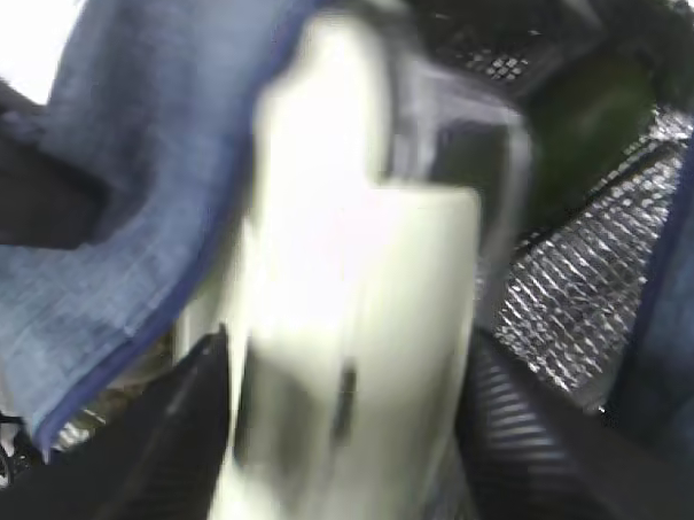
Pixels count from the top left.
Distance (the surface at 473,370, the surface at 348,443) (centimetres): 2.7
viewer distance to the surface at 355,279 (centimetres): 10.1
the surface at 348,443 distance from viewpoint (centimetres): 10.5
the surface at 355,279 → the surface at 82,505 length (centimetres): 5.4
